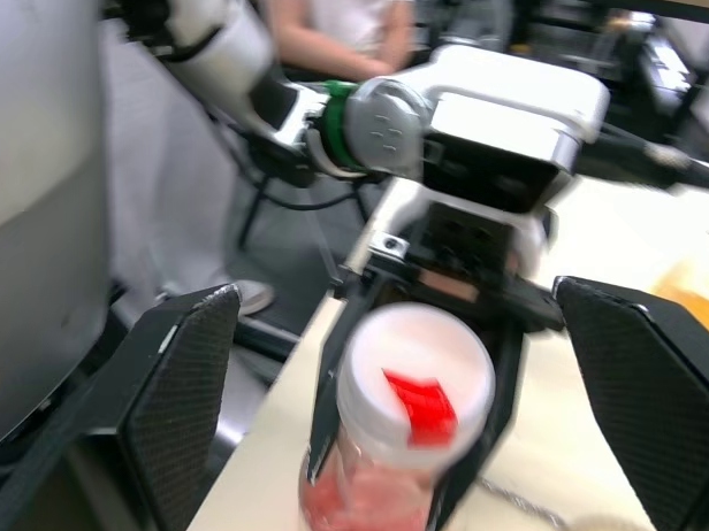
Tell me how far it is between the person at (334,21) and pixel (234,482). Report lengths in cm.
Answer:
102.5
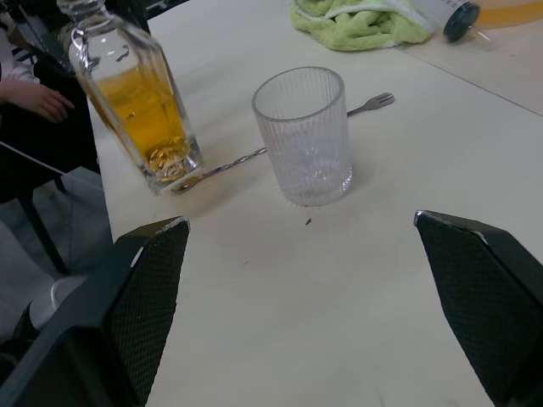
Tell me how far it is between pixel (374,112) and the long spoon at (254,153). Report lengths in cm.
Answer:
13.4
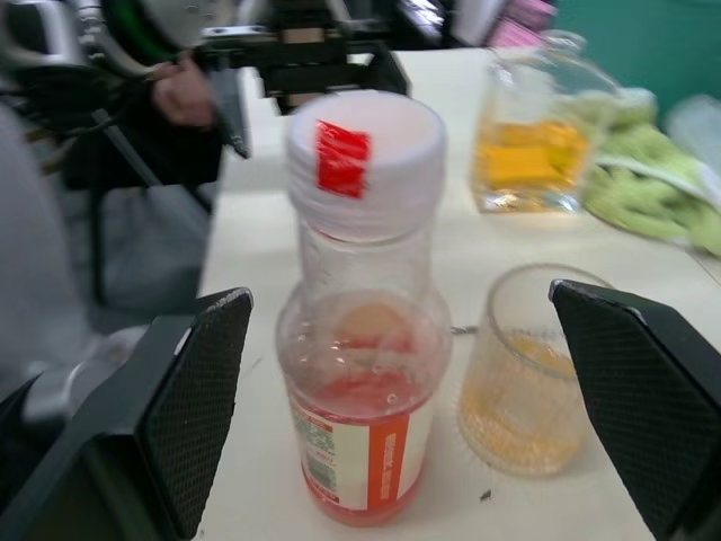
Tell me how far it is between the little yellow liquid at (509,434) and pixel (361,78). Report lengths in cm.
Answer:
21.7
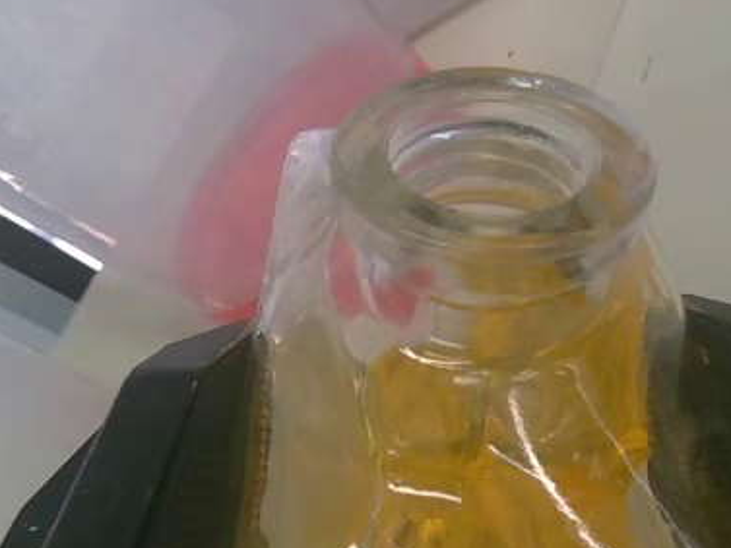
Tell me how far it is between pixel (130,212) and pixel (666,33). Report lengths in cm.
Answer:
21.7
